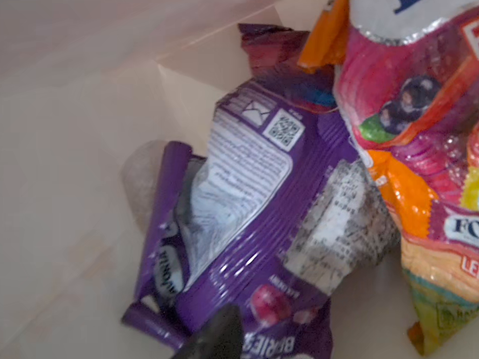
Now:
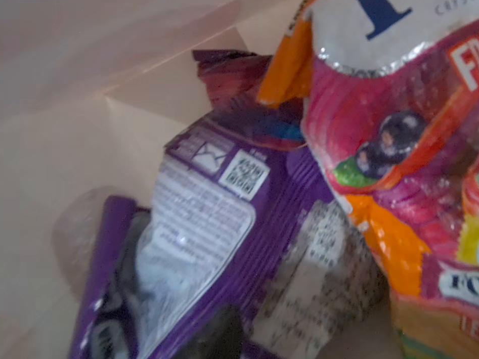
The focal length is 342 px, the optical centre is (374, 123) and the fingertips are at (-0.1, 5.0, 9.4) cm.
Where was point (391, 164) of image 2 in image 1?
[409, 121]
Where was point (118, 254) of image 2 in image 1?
[176, 191]
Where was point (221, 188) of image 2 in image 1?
[265, 139]
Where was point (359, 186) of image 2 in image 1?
[380, 142]
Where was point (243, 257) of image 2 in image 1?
[281, 198]
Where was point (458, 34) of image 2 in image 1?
[470, 12]
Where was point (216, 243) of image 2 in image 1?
[260, 183]
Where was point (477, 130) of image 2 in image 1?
out of view
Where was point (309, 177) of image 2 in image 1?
[336, 138]
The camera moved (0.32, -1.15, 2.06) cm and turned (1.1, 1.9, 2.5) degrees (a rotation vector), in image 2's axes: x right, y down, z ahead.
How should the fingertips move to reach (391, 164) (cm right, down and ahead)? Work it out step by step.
Same point in image 1: (409, 121)
Lens distortion: small, but non-square pixels can throw off triangulation
Estimated depth ≈ 9.2 cm
Right of the camera = (x - centre x) * depth / focal length = (391 - 374) * 9.2 / 342 = 0.5 cm
Down from the camera = (y - centre y) * depth / focal length = (164 - 123) * 9.2 / 342 = 1.1 cm
Offset = (right, down, depth) - fingertips = (0.5, 1.1, 9.2) - (-0.1, 5.0, 9.4) = (0.6, -3.9, -0.2) cm
Between the fingers? no
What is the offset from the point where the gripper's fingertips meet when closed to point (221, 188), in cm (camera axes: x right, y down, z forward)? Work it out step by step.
Same point in image 1: (265, 139)
Lens distortion: small, but non-square pixels can throw off triangulation
Estimated depth ≈ 10.5 cm
Right of the camera = (x - centre x) * depth / focal length = (221 - 374) * 10.5 / 342 = -4.7 cm
Down from the camera = (y - centre y) * depth / focal length = (188 - 123) * 10.5 / 342 = 2.0 cm
Offset = (right, down, depth) - fingertips = (-4.7, 2.0, 10.5) - (-0.1, 5.0, 9.4) = (-4.6, -3.0, 1.1) cm
Between the fingers? no
